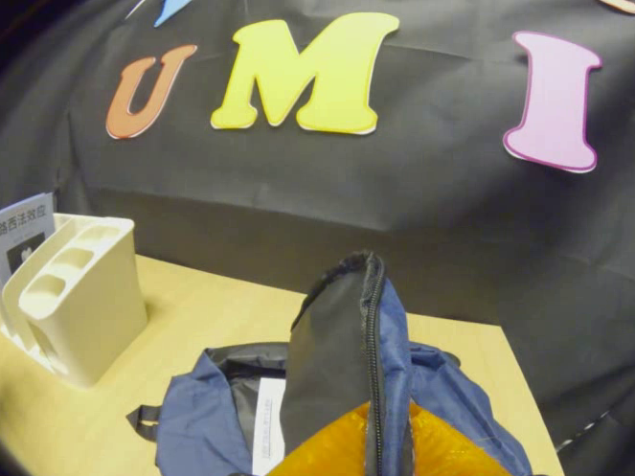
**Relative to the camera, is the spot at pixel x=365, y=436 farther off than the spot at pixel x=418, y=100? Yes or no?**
No

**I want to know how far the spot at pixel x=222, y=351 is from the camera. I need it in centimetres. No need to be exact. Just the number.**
39

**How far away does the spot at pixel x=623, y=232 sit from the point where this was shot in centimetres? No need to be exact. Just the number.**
35

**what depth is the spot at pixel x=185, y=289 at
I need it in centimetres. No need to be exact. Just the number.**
62

